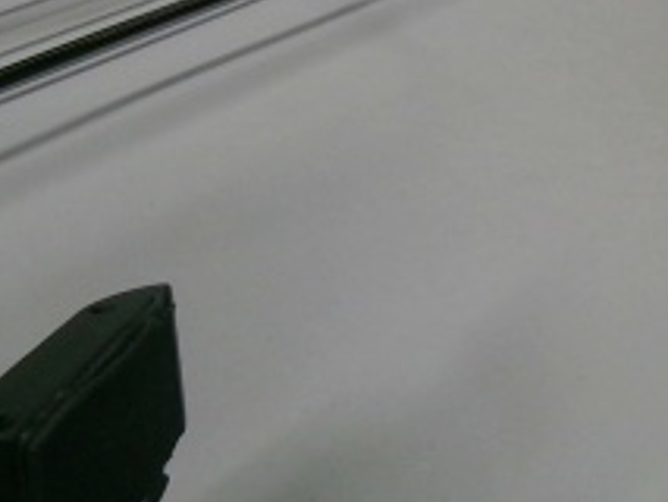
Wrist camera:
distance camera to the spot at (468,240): 16.9 cm.
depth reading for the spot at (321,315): 15.5 cm.
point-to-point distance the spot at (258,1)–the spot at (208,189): 8.3 cm.
